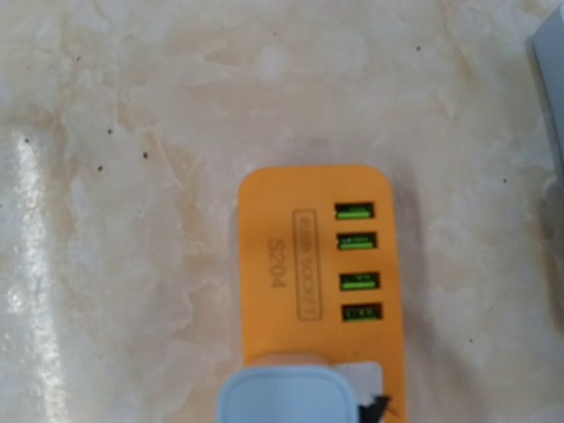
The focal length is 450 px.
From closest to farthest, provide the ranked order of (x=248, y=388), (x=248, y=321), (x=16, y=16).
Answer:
1. (x=248, y=388)
2. (x=248, y=321)
3. (x=16, y=16)

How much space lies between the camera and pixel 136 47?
17.7 centimetres

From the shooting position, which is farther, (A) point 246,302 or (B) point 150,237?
(B) point 150,237

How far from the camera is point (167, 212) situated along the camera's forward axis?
0.543 feet

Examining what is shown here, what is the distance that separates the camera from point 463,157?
0.176 m

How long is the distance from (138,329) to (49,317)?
1.39 inches

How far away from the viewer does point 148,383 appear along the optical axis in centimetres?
15.4

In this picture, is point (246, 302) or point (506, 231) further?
point (506, 231)

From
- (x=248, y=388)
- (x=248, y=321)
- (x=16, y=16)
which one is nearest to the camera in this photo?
(x=248, y=388)

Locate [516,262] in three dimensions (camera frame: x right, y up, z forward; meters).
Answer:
(0.097, -0.020, 0.169)

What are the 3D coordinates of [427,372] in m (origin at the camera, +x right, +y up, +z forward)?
(0.057, -0.061, 0.160)

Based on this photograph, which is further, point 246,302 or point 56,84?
point 56,84

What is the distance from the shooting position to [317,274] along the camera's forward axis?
133mm

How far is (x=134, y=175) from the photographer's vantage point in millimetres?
167

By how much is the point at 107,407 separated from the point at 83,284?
47 millimetres

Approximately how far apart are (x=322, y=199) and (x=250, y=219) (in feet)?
0.074

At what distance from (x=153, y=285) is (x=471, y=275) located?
0.398 feet

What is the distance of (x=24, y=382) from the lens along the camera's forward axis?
0.151 meters

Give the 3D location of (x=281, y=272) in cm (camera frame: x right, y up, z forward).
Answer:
(0.1, -1.8, 13.2)

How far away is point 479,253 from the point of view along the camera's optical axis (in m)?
0.169

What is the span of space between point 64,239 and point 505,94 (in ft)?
0.633

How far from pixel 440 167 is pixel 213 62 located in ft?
0.332

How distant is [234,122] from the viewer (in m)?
0.173
